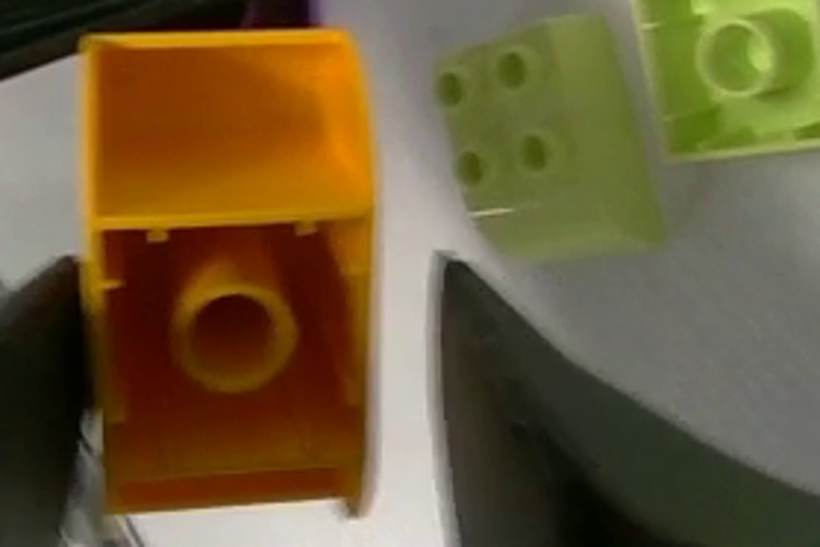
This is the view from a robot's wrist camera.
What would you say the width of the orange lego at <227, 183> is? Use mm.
32 mm
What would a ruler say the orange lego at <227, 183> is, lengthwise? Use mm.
57 mm
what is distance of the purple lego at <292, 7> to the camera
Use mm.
154 mm
